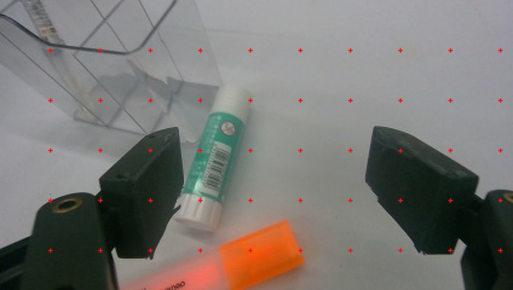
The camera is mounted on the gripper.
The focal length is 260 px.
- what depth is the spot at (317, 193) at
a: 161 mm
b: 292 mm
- a
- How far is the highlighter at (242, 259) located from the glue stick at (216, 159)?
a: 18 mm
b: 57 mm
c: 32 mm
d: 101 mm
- b
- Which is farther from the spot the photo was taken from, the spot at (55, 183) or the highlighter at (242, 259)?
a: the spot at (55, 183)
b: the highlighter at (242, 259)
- a
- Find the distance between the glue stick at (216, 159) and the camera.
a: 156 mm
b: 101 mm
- a
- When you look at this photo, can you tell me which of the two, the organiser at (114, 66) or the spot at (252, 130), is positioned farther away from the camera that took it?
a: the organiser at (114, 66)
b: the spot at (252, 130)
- b
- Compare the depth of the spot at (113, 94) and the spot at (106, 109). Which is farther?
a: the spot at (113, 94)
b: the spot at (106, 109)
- b
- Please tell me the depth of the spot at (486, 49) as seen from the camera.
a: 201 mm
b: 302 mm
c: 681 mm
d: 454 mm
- a
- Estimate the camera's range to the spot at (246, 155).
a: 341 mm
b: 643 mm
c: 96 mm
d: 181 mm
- d
